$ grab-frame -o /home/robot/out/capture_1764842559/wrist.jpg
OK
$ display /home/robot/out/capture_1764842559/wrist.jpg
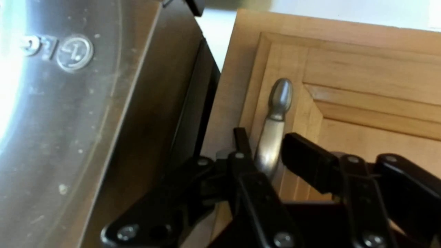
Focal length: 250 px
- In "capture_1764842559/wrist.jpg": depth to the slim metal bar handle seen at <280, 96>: 169 mm.
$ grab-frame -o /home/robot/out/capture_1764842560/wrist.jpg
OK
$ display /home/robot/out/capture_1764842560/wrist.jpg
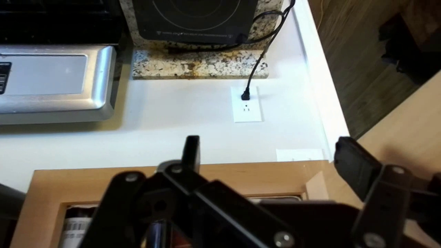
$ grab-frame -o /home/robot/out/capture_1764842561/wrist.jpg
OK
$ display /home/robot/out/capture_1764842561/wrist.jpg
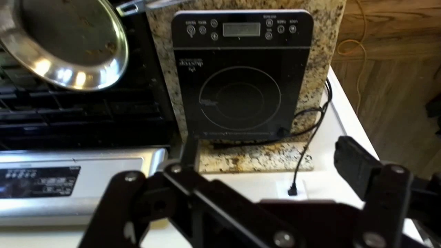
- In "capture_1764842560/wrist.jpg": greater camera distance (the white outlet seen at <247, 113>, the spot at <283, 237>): The white outlet seen at <247, 113>.
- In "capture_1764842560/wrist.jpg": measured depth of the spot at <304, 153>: 679 mm.
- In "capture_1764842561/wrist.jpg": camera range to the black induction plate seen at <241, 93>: 620 mm.
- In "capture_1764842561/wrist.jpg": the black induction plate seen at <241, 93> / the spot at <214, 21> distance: 183 mm.
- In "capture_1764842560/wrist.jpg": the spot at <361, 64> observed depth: 2300 mm.
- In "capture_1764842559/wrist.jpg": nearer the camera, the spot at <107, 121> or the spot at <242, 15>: The spot at <107, 121>.
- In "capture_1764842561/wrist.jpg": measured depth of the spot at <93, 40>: 555 mm.
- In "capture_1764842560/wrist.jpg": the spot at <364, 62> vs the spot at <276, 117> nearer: The spot at <276, 117>.
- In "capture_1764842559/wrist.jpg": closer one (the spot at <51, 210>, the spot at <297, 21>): The spot at <51, 210>.
